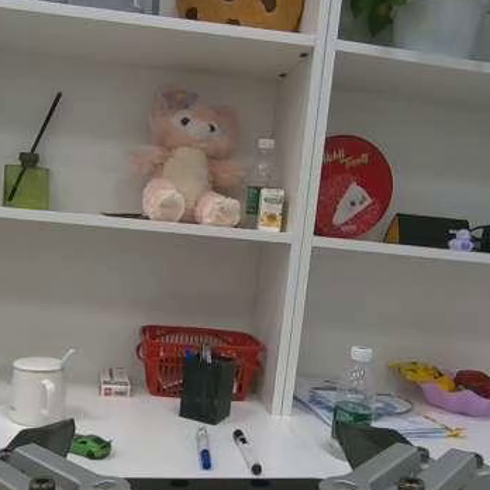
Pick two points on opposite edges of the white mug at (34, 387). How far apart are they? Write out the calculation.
Physical size ≈ 8.2 cm
Endpoints: (11, 386), (65, 389)
Apparent size = √((65 - 11)² + (389 - 386)²) = 54 px
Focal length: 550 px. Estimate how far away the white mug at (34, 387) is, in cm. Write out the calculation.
Depth = focal length × physical size / apparent size = 550 × 8.2 / 54 = 83.5 cm
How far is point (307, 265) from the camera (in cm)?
97.5
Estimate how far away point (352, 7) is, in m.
1.037
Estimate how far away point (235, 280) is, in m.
1.202
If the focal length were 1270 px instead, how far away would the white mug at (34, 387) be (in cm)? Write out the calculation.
Depth = focal length × physical size / apparent size = 1270 × 8.2 / 54 = 192.9 cm
